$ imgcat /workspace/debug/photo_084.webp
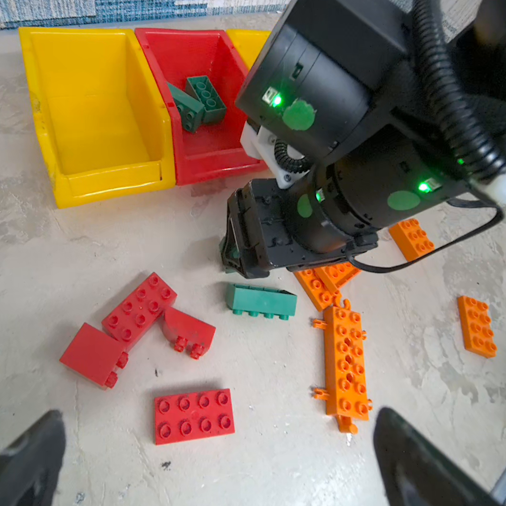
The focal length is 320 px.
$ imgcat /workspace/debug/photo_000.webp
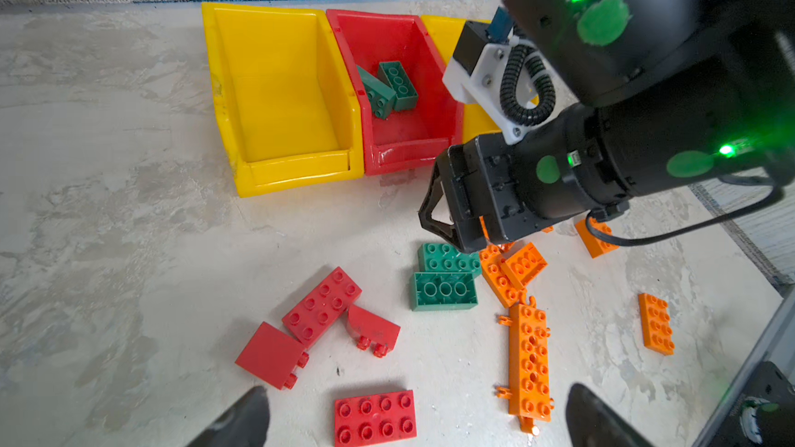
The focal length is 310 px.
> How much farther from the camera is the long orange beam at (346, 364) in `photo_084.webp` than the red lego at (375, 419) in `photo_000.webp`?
65 millimetres
